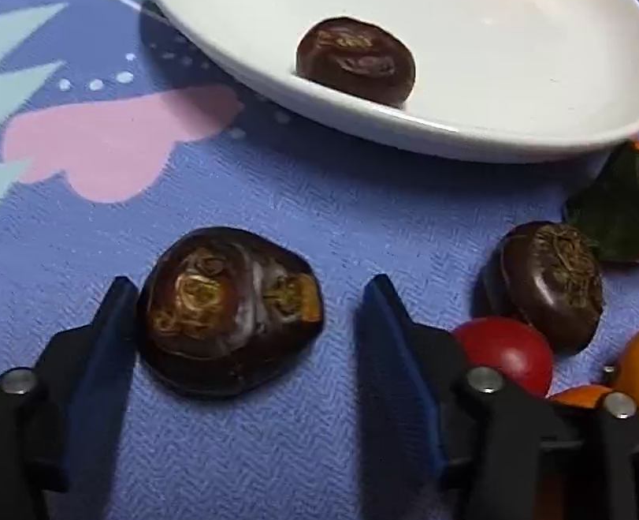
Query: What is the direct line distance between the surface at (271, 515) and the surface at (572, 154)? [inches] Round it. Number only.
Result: 5
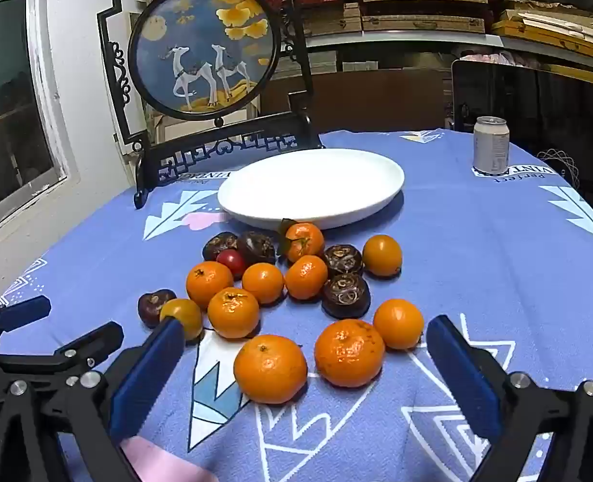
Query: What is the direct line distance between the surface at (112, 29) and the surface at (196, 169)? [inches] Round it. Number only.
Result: 50
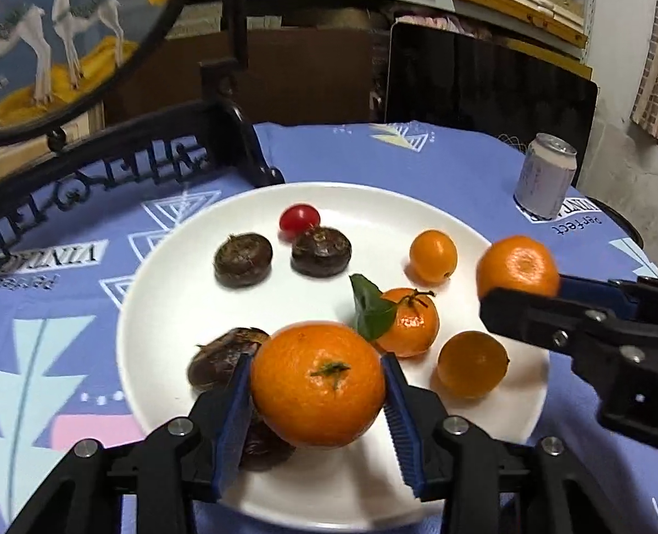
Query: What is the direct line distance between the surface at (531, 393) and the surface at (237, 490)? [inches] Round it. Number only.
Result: 6
